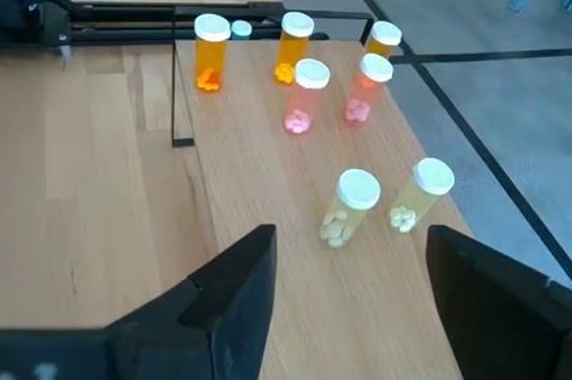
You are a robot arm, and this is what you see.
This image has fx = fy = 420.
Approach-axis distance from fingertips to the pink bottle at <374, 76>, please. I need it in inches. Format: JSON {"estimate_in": 9.9}
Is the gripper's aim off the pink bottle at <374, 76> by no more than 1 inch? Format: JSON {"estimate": false}
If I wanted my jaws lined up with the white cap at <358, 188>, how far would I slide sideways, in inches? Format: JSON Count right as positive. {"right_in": 0.8}
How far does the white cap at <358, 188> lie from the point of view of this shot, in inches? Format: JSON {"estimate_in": 10.1}
